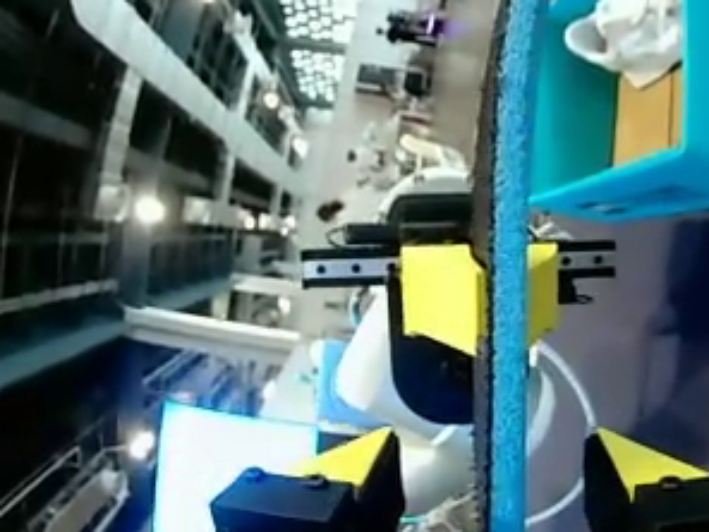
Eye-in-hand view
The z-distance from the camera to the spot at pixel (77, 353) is 17.7 ft.
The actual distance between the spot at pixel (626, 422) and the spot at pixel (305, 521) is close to 2.0 ft.
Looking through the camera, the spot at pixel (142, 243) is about 21.8 ft away.
